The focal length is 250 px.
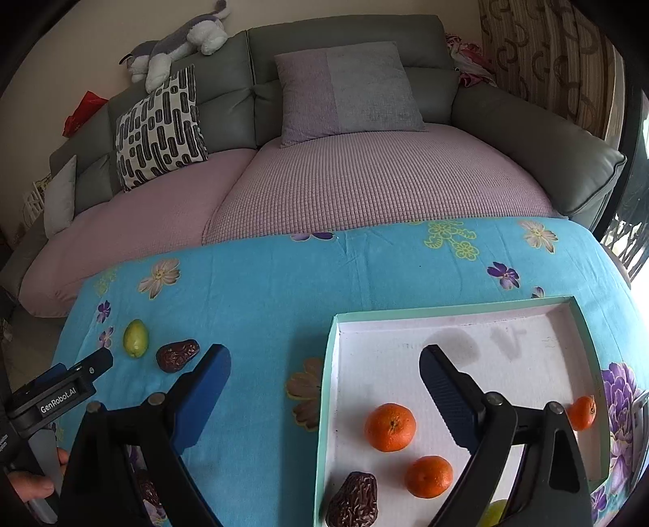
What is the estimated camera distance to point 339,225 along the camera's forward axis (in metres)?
0.375

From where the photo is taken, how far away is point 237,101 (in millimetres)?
695

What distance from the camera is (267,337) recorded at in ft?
0.828

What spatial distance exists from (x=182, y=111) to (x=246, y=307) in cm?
77.5

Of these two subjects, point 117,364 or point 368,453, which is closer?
point 368,453

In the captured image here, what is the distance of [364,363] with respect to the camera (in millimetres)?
218

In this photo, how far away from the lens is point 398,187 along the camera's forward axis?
0.395 meters

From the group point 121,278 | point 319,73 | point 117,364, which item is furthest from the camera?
point 319,73

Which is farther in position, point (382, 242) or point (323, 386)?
point (382, 242)

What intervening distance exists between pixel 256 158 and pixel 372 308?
0.582m

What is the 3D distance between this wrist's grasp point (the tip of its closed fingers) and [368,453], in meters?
0.117

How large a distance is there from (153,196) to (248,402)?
654mm

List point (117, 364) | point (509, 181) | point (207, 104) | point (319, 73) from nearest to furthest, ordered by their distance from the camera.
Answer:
point (117, 364) < point (509, 181) < point (319, 73) < point (207, 104)

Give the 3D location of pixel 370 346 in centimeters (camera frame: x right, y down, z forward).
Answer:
(4.5, 6.5, 22.8)

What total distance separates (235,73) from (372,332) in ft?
3.295

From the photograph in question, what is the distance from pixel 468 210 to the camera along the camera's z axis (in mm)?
357

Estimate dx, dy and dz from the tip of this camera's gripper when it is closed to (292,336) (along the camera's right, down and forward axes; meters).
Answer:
(-0.033, 0.023, 0.121)

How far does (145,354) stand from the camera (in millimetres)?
253

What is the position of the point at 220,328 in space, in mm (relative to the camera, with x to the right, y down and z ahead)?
(-119, 58, 266)

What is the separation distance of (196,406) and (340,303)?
0.206 m

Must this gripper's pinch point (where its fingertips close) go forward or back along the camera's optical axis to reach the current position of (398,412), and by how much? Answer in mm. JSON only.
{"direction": "forward", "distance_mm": 28}

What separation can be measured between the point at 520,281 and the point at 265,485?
14.12 inches

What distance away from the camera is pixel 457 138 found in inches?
21.11

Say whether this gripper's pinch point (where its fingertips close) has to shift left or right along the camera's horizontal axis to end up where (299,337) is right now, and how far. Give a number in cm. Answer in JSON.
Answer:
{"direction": "left", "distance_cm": 2.6}

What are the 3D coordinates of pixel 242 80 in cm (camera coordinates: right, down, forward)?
(-30.5, -75.0, 67.6)

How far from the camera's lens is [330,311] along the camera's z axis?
263 millimetres

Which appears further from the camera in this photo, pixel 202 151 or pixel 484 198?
pixel 202 151
